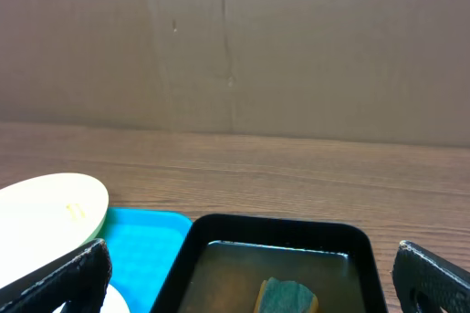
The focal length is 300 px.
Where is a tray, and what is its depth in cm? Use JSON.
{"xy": [241, 249], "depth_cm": 34.1}
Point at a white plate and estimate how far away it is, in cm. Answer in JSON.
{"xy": [32, 221], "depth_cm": 37.9}
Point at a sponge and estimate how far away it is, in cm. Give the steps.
Pixel: (286, 297)
Edge pixels: (258, 295), (314, 295)
Span in the image = 314 - 258 = 56 px
Real span ≈ 5.1 cm
Depth = focal length · real span / span in the image = 300 · 5.1 / 56 = 27.3 cm
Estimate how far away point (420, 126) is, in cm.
55.5
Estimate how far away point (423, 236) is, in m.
0.349
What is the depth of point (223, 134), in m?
0.643
